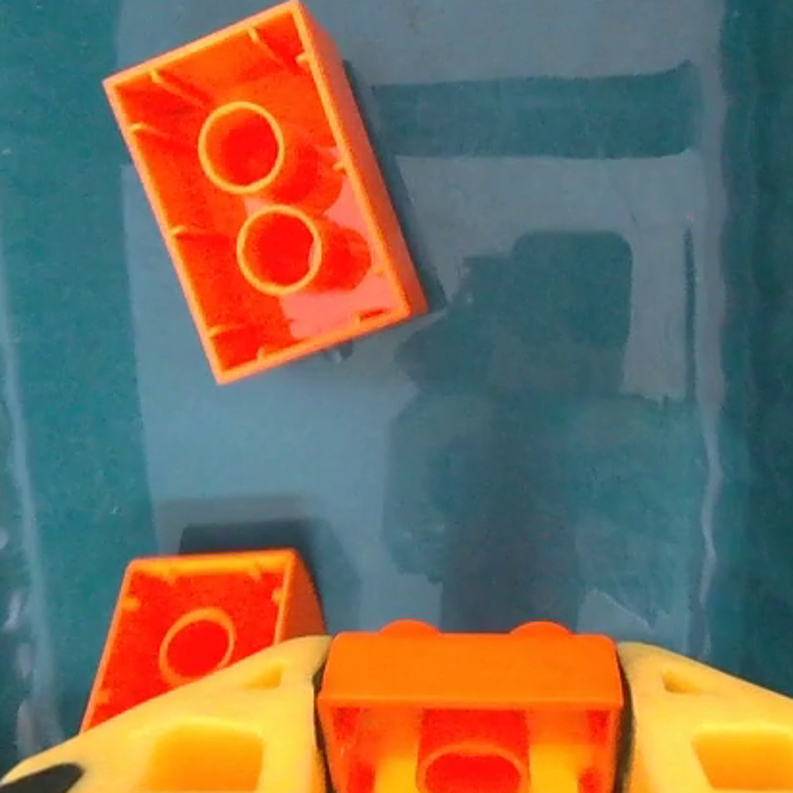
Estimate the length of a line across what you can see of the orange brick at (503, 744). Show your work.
Physical span: about 3.0 cm
Endpoints: (326, 744), (614, 744)
Apparent span = 614 - 326 = 288 px
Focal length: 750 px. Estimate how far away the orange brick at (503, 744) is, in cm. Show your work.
Depth = focal length * physical span / apparent span = 750 * 3.0 / 288 = 7.8 cm
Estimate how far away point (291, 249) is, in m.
0.12
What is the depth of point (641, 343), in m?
0.13
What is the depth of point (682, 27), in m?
0.12
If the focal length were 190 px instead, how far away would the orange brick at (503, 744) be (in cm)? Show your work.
Depth = focal length * physical span / apparent span = 190 * 3.0 / 288 = 2.0 cm
